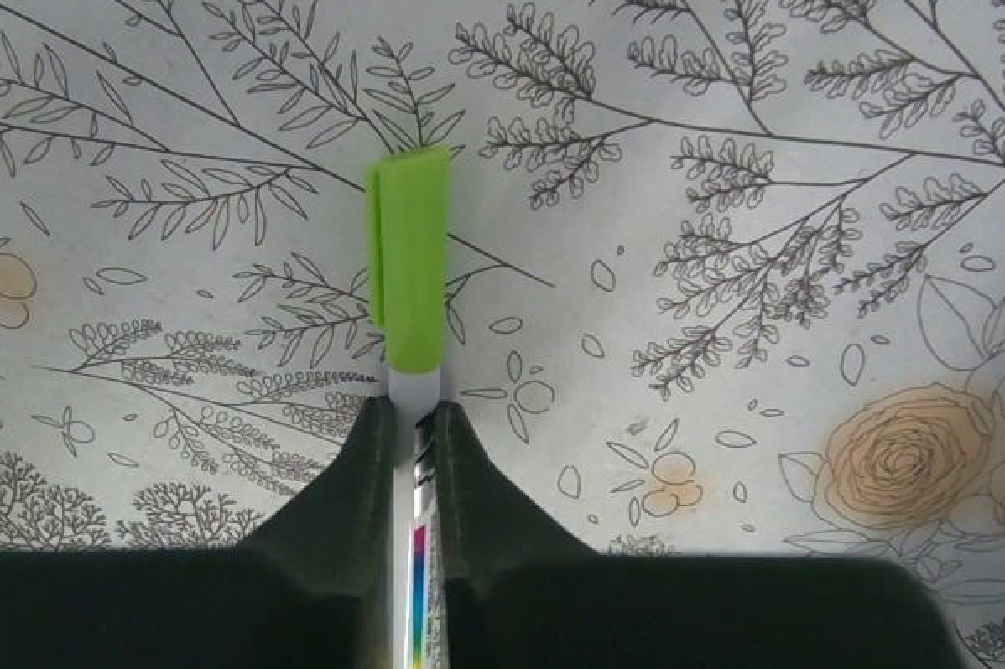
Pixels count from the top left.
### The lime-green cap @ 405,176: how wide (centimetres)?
That'd be about 1.4 centimetres.

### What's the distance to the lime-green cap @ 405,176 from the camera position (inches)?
Estimated at 4.7 inches.

